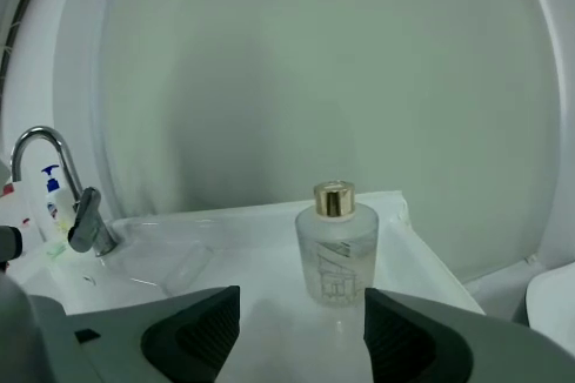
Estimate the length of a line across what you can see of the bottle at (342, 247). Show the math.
Physical span ≈ 6.1 cm
Edge pixels: (300, 247), (376, 247)
Span in the image = 376 − 300 = 76 px
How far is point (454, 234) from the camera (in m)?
0.36
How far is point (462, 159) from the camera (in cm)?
30.9
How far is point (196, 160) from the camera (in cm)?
35.9
